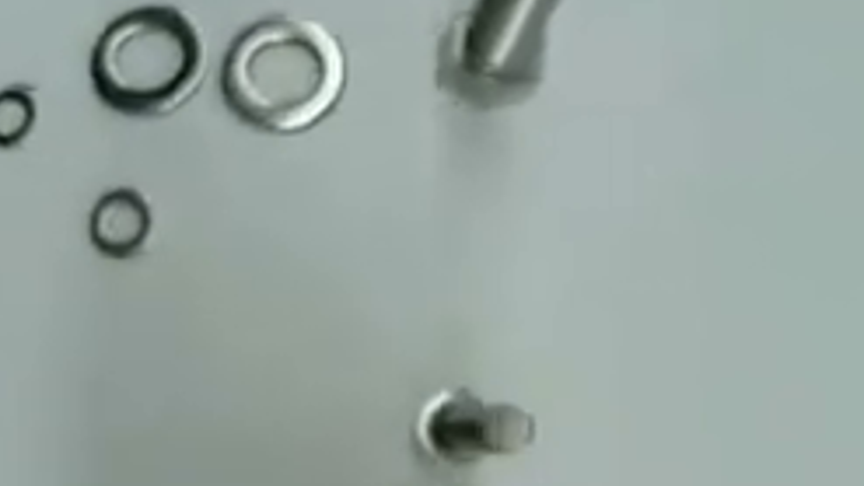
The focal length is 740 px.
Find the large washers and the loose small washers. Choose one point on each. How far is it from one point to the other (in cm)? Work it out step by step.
Large washers: at (285, 75), depth ≈ 20.8 cm
Loose small washers: at (113, 222), depth ≈ 19.0 cm
Gap across the image ≈ 6.1 cm
Depth gap = 20.8 - 19.0 = 1.8 cm
Distance = √(gap across the image² + depth gap²) = √(6.1² + 1.8²) = 6.4 cm
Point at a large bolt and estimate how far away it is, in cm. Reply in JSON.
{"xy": [508, 1], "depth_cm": 17.4}
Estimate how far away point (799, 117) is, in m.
0.229
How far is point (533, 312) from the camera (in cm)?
19.8
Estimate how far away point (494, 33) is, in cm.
18.7
